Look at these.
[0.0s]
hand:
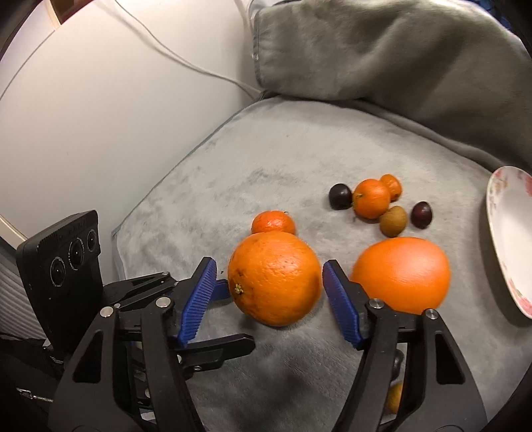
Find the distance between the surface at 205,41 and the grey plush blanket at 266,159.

26.3 cm

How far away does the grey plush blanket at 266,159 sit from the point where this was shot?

27.5 cm

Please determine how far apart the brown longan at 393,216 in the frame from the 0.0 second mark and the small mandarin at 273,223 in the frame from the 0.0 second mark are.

10.8 cm

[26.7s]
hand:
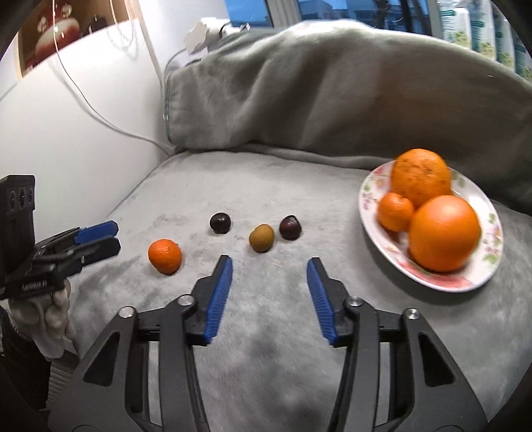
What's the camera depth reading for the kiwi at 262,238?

19.8 cm

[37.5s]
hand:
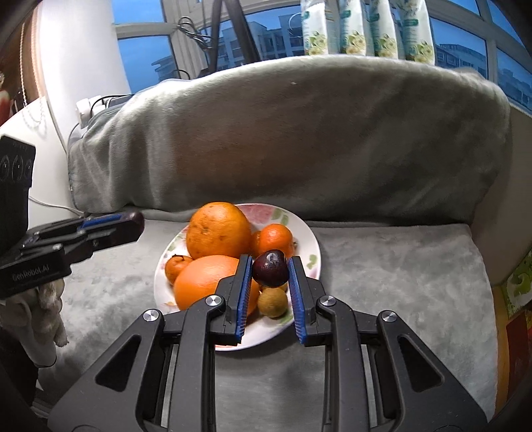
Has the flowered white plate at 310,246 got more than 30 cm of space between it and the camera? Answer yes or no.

No

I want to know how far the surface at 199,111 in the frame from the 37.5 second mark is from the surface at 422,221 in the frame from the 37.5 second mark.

29.7 cm

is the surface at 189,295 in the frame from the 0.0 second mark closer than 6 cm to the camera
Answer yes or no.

No

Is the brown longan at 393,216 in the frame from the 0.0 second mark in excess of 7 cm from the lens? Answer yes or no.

Yes

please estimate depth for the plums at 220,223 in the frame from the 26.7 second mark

23.0 cm

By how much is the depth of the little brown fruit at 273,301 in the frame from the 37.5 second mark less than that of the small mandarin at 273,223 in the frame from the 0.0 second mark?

3.5 cm

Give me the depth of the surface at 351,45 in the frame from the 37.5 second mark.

23.8 cm

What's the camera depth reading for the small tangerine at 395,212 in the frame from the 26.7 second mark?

15.1 cm

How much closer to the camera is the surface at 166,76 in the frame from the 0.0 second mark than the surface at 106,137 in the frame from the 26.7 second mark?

4.2 cm

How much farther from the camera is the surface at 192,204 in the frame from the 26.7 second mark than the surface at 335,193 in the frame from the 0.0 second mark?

9.6 cm

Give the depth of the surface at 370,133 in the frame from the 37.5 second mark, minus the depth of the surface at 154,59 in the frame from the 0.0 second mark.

-5.9 cm

